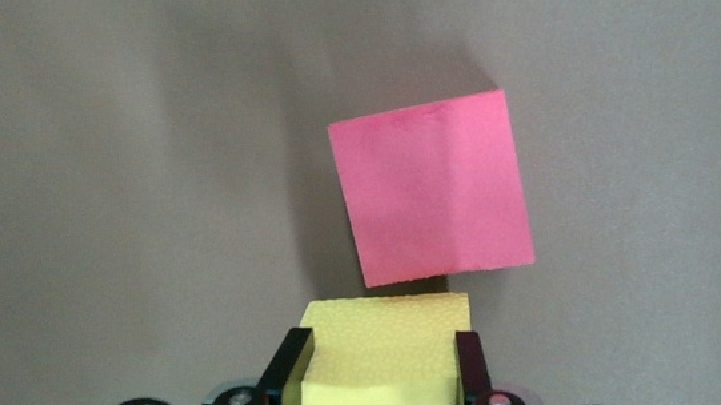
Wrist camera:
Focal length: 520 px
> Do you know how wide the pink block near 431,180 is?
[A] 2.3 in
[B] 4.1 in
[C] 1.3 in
[A]
